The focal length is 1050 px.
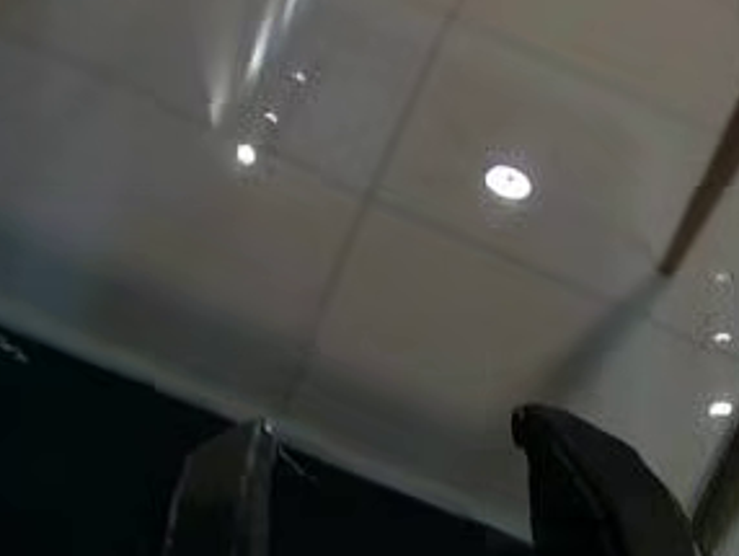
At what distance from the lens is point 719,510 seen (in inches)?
33.55

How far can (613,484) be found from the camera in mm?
90

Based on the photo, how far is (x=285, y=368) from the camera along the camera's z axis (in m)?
1.087

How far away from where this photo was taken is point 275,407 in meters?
1.046
